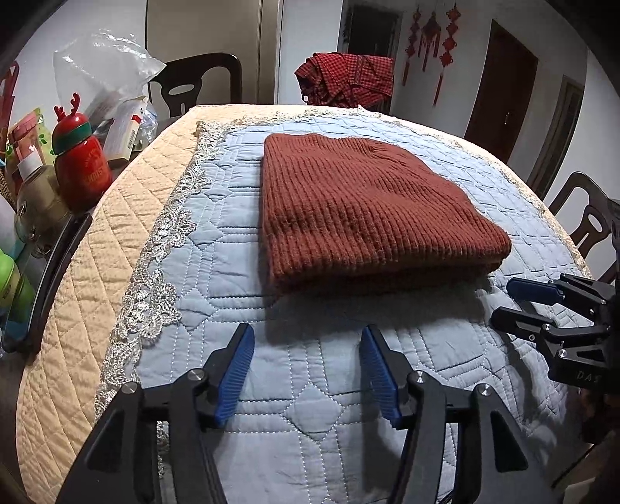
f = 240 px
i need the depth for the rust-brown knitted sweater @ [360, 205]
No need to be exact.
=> 0.12 m.
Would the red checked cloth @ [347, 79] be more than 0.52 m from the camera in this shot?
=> Yes.
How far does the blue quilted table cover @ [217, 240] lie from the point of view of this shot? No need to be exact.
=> 0.16 m.
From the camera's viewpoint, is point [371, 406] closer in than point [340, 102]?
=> Yes.
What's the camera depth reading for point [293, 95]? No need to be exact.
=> 1.23 m.
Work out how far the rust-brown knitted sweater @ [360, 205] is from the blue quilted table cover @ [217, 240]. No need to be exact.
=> 0.10 m.
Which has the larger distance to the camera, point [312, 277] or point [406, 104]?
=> Point [406, 104].
